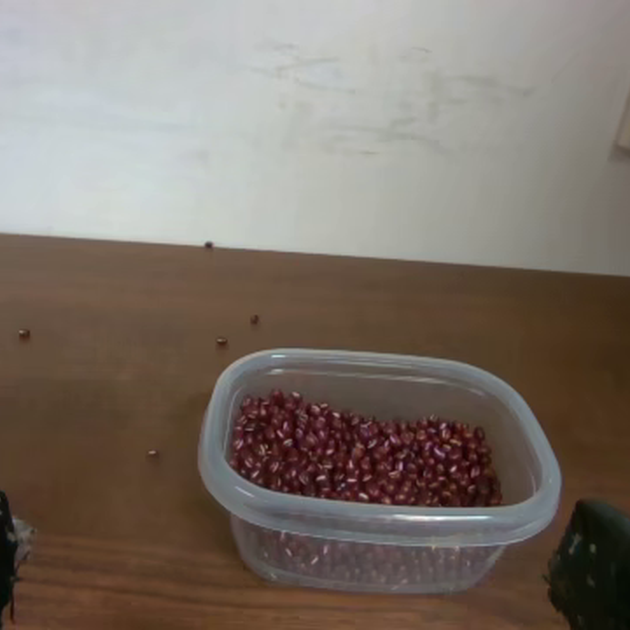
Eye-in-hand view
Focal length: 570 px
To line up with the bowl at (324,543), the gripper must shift right.
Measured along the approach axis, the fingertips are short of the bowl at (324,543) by 11.1 cm.
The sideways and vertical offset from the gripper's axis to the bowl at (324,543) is 1.2 cm right and 12.1 cm down.
